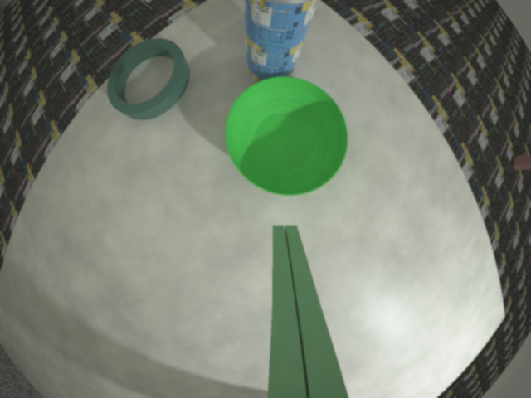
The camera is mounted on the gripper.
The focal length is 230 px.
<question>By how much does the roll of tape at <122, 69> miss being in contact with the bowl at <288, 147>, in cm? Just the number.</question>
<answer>7.0</answer>
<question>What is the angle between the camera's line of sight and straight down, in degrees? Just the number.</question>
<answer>4</answer>
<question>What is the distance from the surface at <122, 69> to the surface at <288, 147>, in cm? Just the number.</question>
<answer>22.2</answer>
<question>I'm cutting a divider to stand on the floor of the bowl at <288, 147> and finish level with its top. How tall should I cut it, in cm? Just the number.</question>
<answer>3.5</answer>
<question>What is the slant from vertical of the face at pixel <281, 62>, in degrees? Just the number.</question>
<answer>0</answer>
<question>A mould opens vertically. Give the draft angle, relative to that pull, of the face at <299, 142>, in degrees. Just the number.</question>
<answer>90</answer>
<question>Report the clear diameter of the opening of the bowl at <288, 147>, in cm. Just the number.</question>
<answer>11.1</answer>
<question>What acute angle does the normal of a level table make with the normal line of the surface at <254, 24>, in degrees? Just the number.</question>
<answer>90</answer>
